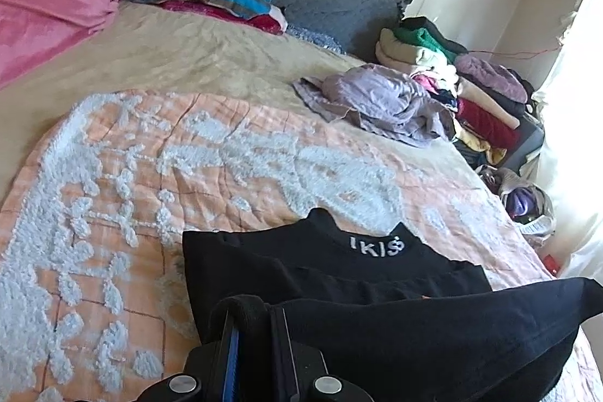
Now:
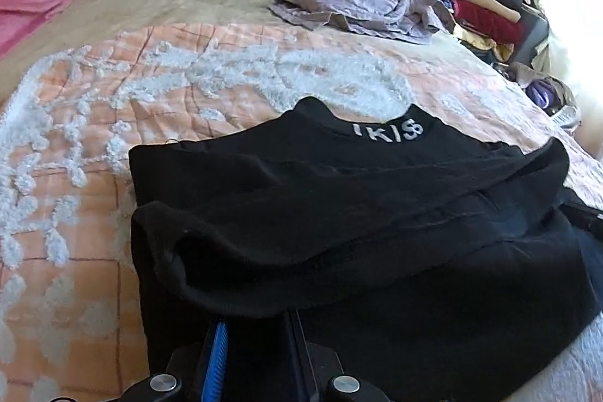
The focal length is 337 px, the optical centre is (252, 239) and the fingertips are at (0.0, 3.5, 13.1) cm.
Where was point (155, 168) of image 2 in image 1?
[204, 257]
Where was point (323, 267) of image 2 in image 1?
[315, 340]
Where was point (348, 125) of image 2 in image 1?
[347, 237]
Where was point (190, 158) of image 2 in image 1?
[230, 252]
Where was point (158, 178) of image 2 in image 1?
[206, 268]
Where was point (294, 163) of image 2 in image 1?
[308, 271]
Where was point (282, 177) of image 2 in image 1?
[299, 282]
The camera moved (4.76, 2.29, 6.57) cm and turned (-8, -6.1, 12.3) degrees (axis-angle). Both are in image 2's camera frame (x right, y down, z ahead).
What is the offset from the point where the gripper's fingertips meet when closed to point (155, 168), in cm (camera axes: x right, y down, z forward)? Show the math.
Match in image 1: (204, 257)
Lens distortion: small
With the camera's turn undone = (204, 257) rotated by (8, 6.1, -12.3) degrees = (240, 216)
Disparity in x = 240 - 155 = 85 px
Pixels from centre = 240 - 252 = -12 px
Depth = (focal length × move right - pixels from centre × move ahead) / disparity = (337 × 4.76 - (-12) × 6.57) / 85 = (1604.12 - (-78.84)) / 85 = 1682.96 / 85 = 19.8 cm
Right of the camera ≈ -6.0 cm
Down from the camera ≈ -4.4 cm
Offset = (right, down, depth) - fingertips = (-6.0, -4.4, 19.8) - (0.0, 3.5, 13.1) = (-6.0, -7.9, 6.7) cm
Between the fingers? no
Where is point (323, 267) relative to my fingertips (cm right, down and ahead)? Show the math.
Match in image 1: (315, 340)
Lens distortion: too large to triangulate
Depth ≈ 14.3 cm
Right of the camera = (x - centre x) × depth / focal length = (323 - 252) × 14.3 / 337 = 3.0 cm
Down from the camera = (y - centre y) × depth / focal length = (267 - 239) × 14.3 / 337 = 1.2 cm
Offset = (right, down, depth) - fingertips = (3.0, 1.2, 14.3) - (0.0, 3.5, 13.1) = (3.0, -2.3, 1.2) cm
Between the fingers? no
